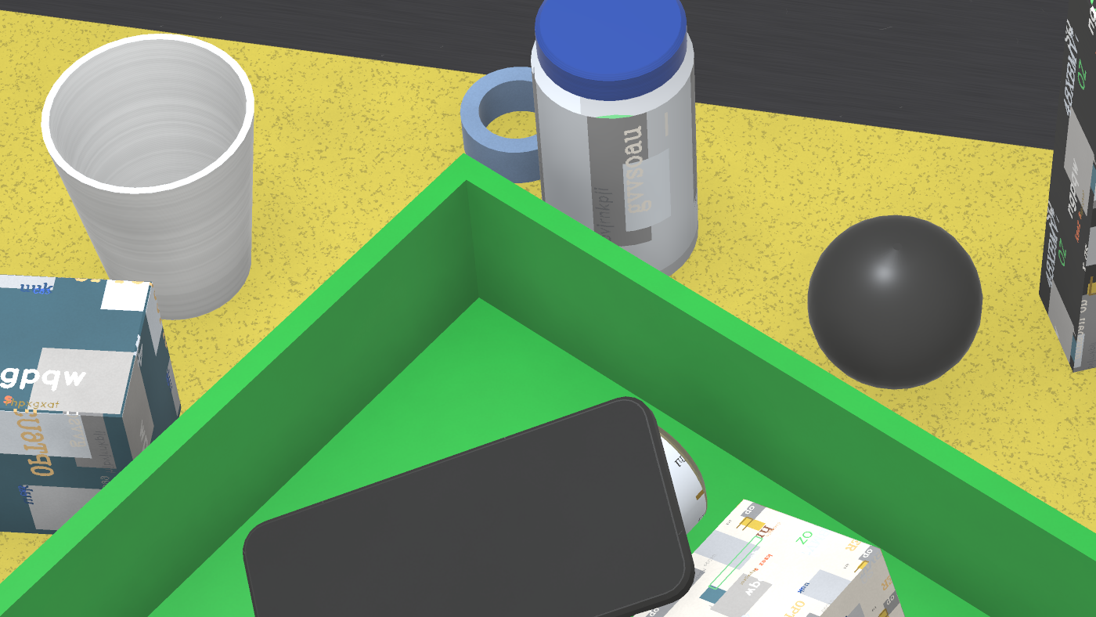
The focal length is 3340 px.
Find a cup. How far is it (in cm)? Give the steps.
Pixel: (155, 139)
Edge pixels: (113, 41), (234, 295)
Size in pixels = sqrt((234 - 113)^2 + (295 - 41)^2) = 281 px
Physical size: about 11.3 cm
Depth = focal length * physical size / size in pixels = 3340 * 11.3 / 281 = 134.3 cm
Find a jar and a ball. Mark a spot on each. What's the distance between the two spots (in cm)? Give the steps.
Jar: pixel (619, 122), depth: about 124.4 cm
Ball: pixel (895, 301), depth: about 124.4 cm
Offset in the image plane: about 12.2 cm
Depth offset = 124.4 - 124.4 = 0.0 cm
Distance = sqrt(offset in the image plane^2 + depth offset^2) = sqrt(12.2^2 + 0.0^2) = 12.2 cm
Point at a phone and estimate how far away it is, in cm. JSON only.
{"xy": [492, 532], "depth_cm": 114.9}
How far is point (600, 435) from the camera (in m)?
1.15
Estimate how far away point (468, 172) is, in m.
1.27
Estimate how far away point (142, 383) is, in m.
1.24
